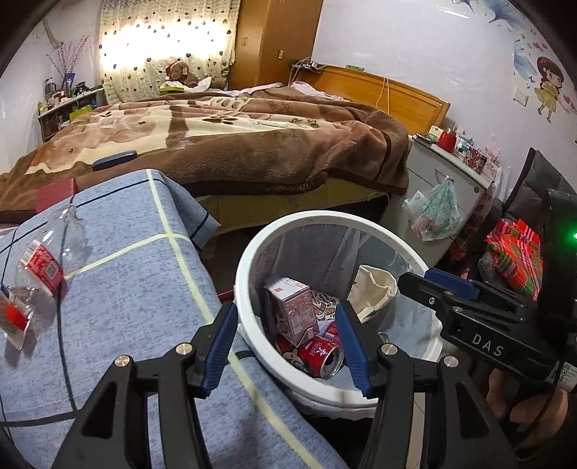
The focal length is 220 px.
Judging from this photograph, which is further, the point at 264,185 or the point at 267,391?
the point at 264,185

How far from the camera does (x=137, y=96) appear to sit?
1529 millimetres

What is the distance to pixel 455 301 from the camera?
106 mm

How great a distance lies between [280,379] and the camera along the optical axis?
15.0 centimetres

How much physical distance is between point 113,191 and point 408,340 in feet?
1.583

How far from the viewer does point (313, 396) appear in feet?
0.453

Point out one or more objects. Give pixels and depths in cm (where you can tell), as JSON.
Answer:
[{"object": "cream cup", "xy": [371, 292], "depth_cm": 29.8}, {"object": "white bin", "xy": [252, 253], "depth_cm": 22.7}, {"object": "brown blanket", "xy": [252, 144], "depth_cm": 56.1}, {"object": "red cap", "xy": [14, 314]}, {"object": "pink carton", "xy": [292, 307], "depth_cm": 23.4}, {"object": "red label", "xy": [43, 267]}]

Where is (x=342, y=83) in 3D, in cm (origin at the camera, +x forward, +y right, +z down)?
(131.2, 43.5, -126.5)

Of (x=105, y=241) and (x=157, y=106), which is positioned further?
(x=157, y=106)

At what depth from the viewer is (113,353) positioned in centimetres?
12.9

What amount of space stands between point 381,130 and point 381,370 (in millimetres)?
1022

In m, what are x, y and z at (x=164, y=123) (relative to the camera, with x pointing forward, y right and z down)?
(0.665, -0.466, -0.485)

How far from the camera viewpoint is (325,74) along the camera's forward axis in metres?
1.402

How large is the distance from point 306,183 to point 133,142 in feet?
1.975

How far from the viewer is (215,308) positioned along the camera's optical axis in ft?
0.599

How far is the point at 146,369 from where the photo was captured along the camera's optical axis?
6.3 cm

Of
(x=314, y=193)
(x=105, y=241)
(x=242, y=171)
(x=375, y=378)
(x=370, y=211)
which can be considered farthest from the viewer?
(x=370, y=211)

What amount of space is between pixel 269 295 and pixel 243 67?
2.321 meters
